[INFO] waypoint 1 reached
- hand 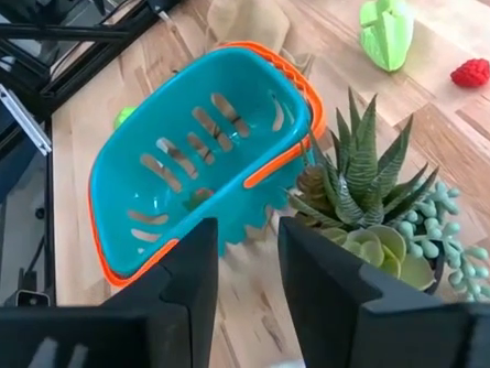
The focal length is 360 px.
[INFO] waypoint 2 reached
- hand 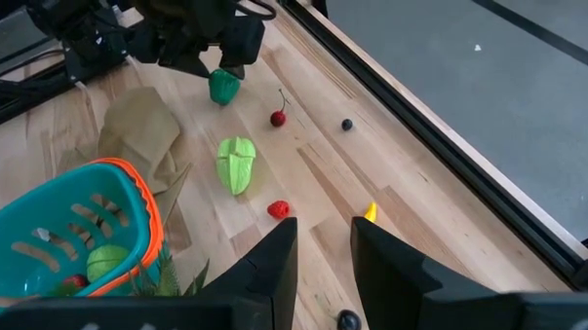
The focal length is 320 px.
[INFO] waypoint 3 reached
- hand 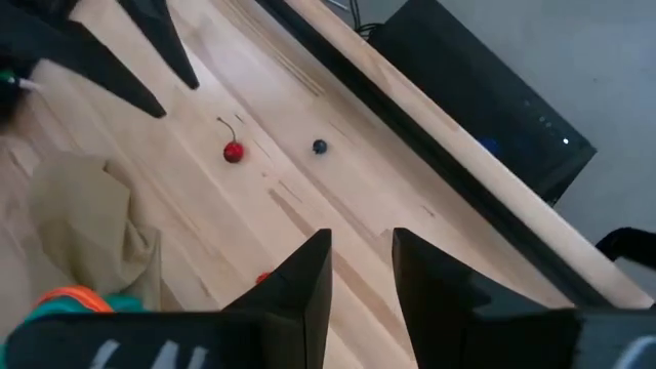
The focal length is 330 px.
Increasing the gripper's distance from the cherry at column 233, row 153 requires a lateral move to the right.
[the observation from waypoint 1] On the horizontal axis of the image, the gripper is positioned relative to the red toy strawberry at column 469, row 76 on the left.
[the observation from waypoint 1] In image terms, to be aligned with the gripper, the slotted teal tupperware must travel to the right.
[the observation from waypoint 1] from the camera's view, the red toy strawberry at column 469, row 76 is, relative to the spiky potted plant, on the right.
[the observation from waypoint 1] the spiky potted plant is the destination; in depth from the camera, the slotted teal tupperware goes closer
